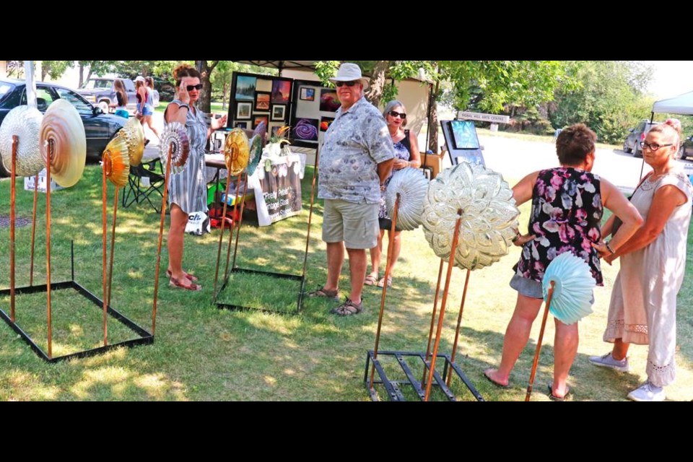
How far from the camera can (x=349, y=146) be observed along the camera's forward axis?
13.4 feet

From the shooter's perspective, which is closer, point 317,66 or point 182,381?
point 182,381

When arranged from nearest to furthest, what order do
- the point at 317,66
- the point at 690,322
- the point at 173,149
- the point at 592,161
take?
the point at 592,161
the point at 173,149
the point at 690,322
the point at 317,66

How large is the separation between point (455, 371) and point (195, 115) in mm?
2572

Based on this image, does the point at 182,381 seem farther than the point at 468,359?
No

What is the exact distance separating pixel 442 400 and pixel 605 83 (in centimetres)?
4210

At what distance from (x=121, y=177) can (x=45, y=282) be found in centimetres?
169

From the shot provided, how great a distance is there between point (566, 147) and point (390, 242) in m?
1.04

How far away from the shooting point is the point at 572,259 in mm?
2361

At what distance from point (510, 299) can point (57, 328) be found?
3.63 meters

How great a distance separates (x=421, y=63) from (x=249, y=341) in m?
5.77

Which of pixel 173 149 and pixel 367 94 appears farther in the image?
pixel 367 94

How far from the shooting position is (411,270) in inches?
230

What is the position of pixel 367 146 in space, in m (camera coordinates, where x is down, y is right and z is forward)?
(-0.59, 0.14, 4.08)

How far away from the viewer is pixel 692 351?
14.2 ft

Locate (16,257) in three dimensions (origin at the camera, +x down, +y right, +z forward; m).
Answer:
(0.22, -2.80, 4.96)

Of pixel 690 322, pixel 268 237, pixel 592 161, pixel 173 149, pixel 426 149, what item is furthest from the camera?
pixel 426 149

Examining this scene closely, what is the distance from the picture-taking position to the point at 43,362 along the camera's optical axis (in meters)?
3.21

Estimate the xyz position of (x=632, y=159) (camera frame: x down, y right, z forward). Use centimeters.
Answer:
(-278, 1103, 2258)

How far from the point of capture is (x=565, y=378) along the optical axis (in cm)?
341

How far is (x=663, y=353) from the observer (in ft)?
11.0

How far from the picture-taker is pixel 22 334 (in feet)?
11.4

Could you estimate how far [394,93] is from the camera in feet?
28.9
